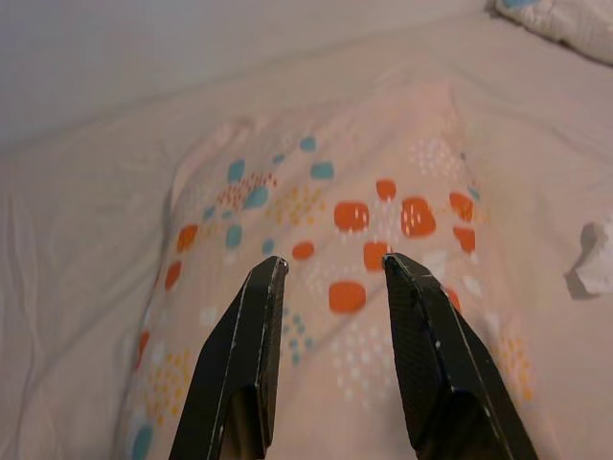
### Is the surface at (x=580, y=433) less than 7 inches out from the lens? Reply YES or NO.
NO

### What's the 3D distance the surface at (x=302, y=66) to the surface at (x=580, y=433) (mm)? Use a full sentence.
The surface at (x=580, y=433) lies at a distance from the surface at (x=302, y=66) of about 741 millimeters.

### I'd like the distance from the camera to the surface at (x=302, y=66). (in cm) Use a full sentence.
Along the camera's viewing axis, the surface at (x=302, y=66) is 81.0 centimeters out.

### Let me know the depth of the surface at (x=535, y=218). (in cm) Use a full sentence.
The surface at (x=535, y=218) sits 49.6 centimeters from the camera.

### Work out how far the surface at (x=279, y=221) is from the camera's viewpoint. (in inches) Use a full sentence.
Along the camera's viewing axis, the surface at (x=279, y=221) is 14.4 inches out.

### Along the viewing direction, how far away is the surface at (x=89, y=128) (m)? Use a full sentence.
Looking through the camera, the surface at (x=89, y=128) is about 0.763 meters away.

